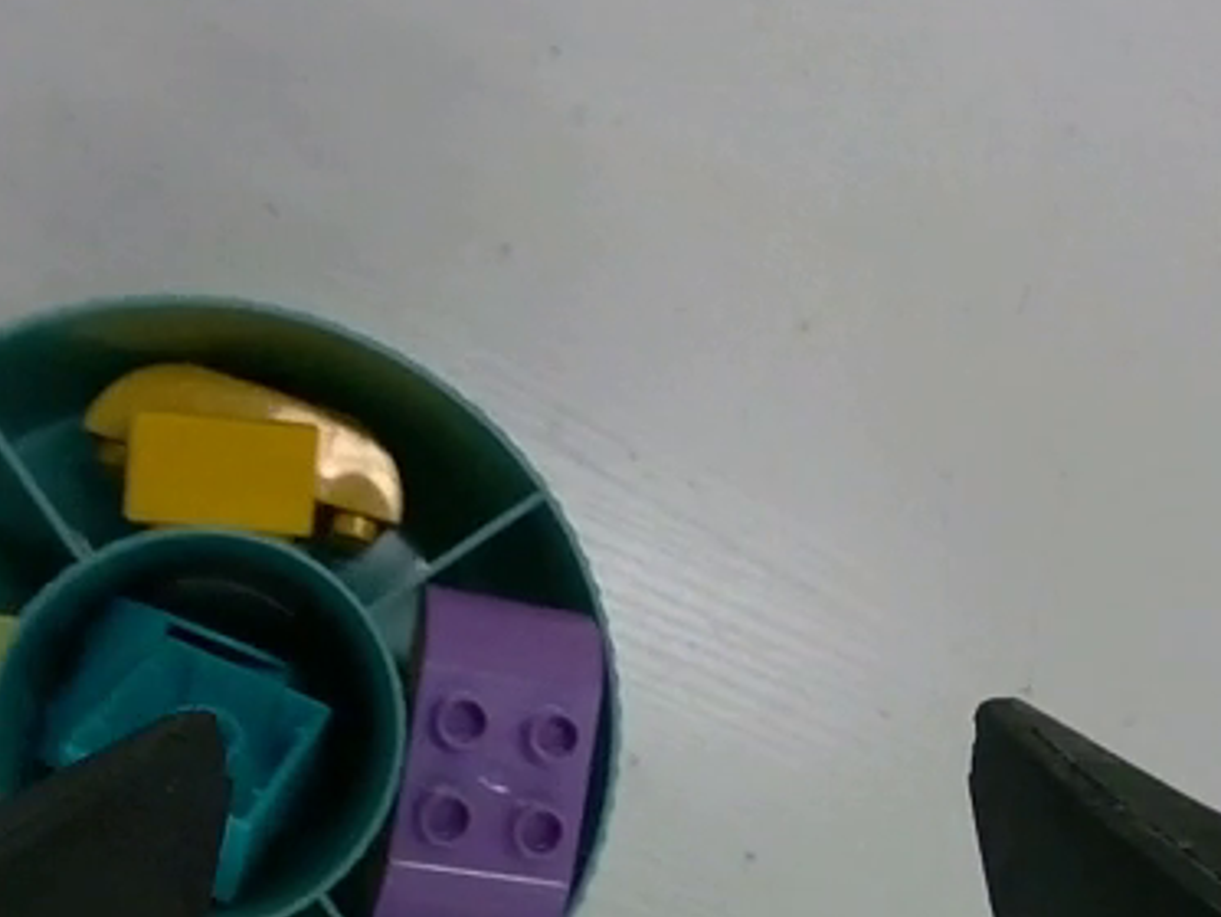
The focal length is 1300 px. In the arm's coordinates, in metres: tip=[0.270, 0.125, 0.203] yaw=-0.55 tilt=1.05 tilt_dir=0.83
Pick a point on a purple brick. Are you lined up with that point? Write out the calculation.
Purple brick: at (486, 833)
Where the gripper would land if lowered straight down: (474, 743)
Error right in the picture ≈ 0.002 m
Error up in the picture ≈ -0.015 m
Picture right, in the arm's axes = (cos(yaw), sin(yaw)) = (cos(-0.55), sin(-0.55)) = (0.853, -0.523)
Picture up, in the arm's axes = (-sin(yaw), cos(yaw)) = (0.523, 0.853)
Move = error right × picture right + error up × picture up = 0.002 × (0.853, -0.523) + (-0.015) × (0.523, 0.853) = (-0.006, -0.014) m
New position = tip + move = (0.270, 0.125) + (-0.006, -0.014) = (0.264, 0.111) m
Distance to move = √((-0.006)² + (-0.014)²) = 0.015 m
Lined up (within 0.02 m)? 0.015 < 0.02, so yes
